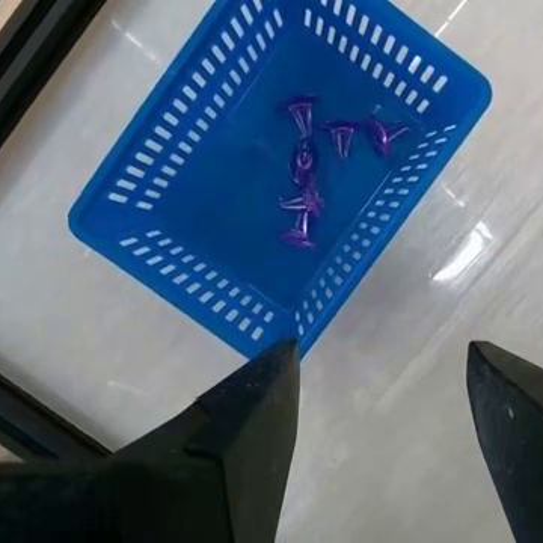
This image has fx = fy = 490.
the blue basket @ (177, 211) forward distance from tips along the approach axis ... 148 millimeters
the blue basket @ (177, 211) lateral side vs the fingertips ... left
